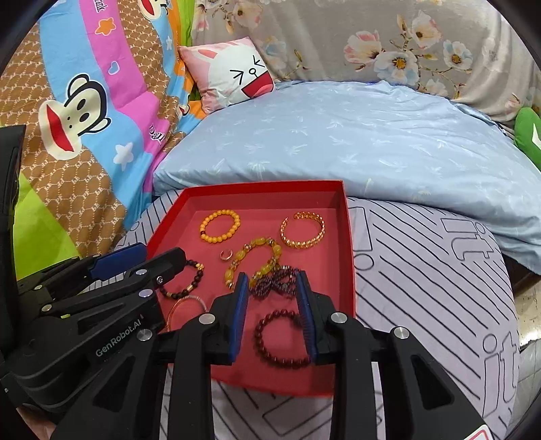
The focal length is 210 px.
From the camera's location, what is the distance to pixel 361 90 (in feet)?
2.193

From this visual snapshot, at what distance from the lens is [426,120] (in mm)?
441

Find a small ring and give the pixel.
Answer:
(226,254)

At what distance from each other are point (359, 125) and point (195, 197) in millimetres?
388

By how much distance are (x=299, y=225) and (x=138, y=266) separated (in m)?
0.211

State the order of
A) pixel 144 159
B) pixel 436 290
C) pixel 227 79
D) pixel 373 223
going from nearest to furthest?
1. pixel 436 290
2. pixel 373 223
3. pixel 144 159
4. pixel 227 79

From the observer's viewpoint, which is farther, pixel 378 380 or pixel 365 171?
pixel 365 171

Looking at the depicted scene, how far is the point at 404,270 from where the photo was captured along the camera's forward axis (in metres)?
0.202

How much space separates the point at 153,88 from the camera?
1.420 ft

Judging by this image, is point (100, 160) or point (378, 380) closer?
point (378, 380)

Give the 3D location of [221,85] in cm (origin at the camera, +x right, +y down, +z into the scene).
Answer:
(-19.0, -54.4, 65.2)

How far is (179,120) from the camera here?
0.552 m

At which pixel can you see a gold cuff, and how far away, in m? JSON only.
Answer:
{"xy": [303, 230], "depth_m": 0.271}

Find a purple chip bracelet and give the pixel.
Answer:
(276, 282)

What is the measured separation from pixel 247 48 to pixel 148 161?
0.705 meters

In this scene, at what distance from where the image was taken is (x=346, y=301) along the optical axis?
17.3 centimetres

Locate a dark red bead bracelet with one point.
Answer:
[280, 338]

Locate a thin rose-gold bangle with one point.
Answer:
[186,308]

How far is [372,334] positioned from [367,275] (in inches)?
6.12

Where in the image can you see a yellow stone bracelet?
[254,261]

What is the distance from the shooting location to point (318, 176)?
1.007 feet

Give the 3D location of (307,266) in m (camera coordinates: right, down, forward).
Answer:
(0.040, 0.044, 0.234)

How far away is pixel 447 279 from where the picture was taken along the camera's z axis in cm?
17.8
